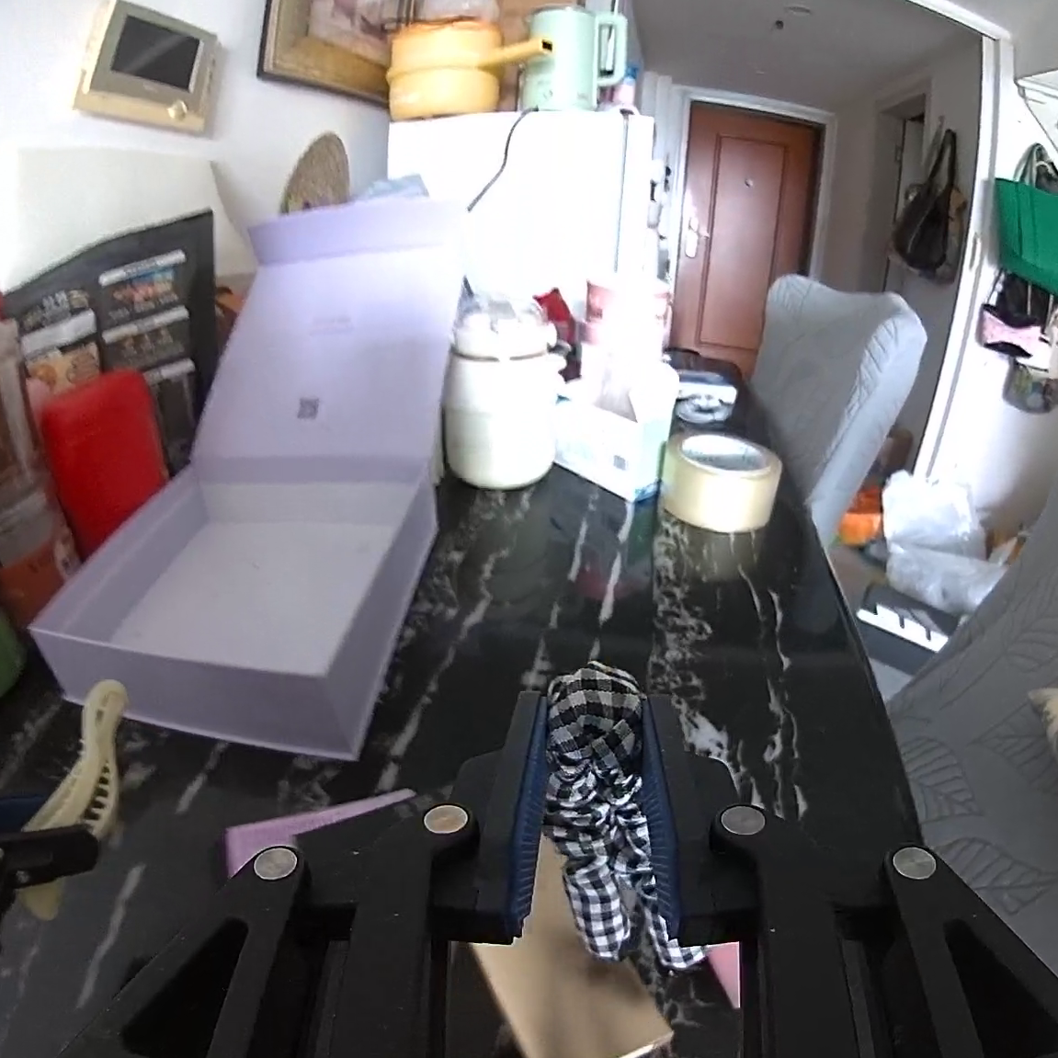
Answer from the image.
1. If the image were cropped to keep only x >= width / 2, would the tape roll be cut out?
no
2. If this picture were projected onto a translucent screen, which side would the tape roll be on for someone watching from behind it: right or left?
left
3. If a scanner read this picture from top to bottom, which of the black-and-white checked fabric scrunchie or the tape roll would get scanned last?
the black-and-white checked fabric scrunchie
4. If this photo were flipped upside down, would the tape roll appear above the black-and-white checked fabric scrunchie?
no
